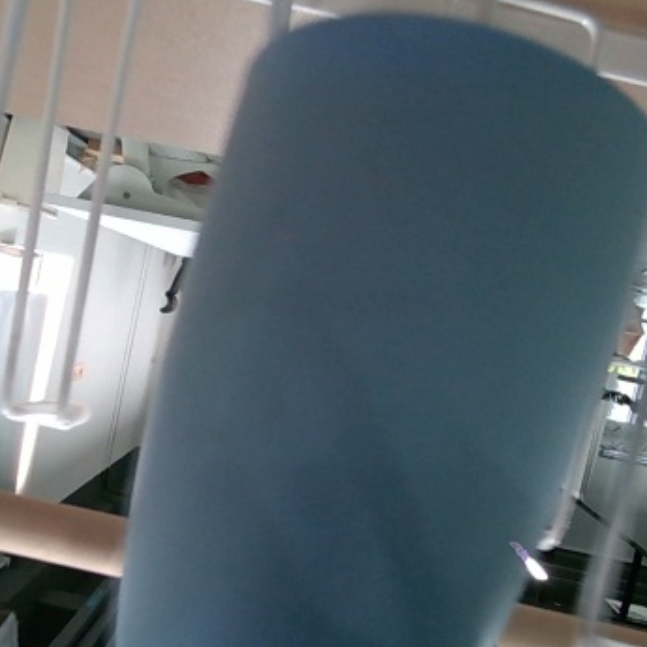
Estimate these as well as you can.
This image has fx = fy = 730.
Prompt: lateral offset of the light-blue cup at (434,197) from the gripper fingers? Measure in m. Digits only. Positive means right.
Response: +0.031

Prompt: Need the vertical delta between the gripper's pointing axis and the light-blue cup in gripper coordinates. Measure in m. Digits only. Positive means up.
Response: +0.088

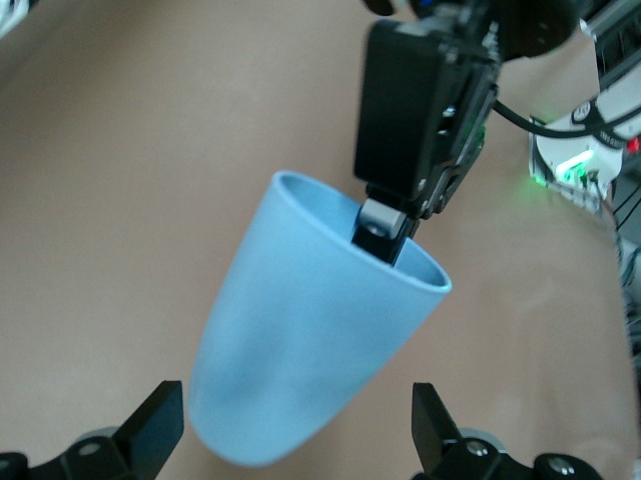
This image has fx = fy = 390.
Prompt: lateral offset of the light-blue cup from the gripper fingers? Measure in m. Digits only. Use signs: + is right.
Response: +0.004

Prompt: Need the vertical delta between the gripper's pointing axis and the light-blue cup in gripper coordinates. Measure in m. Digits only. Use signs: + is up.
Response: +0.018

